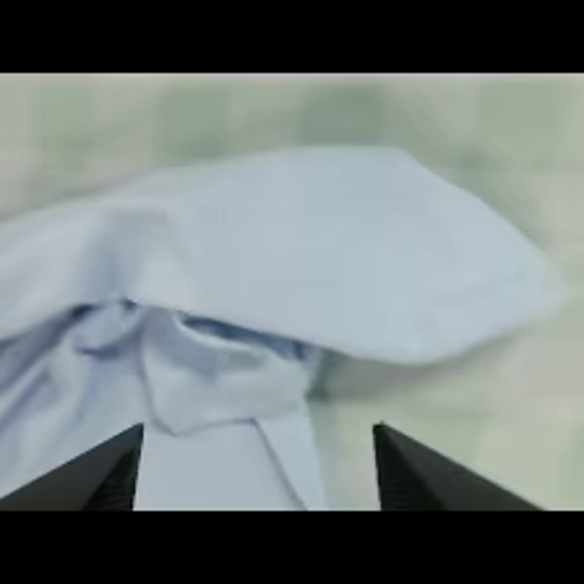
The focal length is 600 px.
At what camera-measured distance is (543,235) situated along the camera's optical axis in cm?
27.6

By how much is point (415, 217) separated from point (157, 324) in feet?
0.493

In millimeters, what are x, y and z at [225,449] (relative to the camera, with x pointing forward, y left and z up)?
(343, 16, -72)

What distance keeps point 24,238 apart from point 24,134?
0.062 m

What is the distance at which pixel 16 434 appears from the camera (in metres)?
0.377

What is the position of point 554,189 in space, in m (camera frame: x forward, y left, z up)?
(0.272, -0.136, 0.061)

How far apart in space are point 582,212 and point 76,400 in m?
0.288

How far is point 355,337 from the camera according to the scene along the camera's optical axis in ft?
0.984

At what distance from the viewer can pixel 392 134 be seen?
290 mm

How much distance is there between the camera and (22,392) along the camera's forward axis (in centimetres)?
37.0

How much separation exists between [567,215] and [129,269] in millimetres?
223

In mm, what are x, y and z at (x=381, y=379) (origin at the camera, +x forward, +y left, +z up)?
(311, -67, -29)

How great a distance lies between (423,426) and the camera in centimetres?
30.9

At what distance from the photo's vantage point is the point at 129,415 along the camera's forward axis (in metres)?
0.360

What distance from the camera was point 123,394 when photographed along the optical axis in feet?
1.178

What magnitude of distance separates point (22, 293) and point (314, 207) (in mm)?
180

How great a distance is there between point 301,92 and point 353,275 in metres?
0.096

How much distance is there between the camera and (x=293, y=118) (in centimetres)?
30.4
